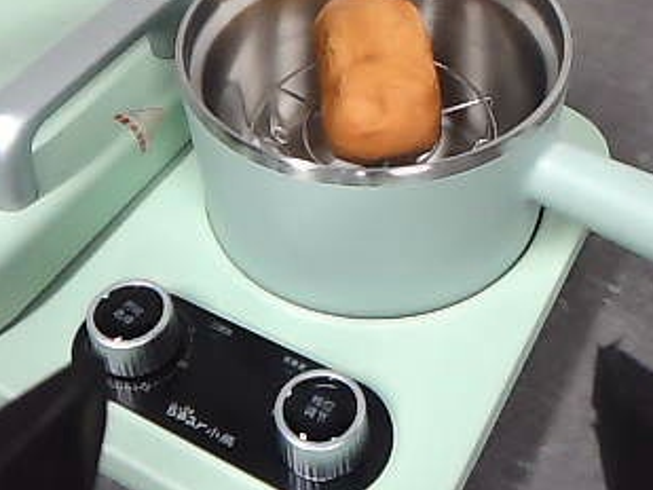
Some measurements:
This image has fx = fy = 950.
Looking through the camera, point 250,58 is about 41.7 centimetres away.
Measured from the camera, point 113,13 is 41.1 centimetres away.
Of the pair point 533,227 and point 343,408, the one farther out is point 533,227.
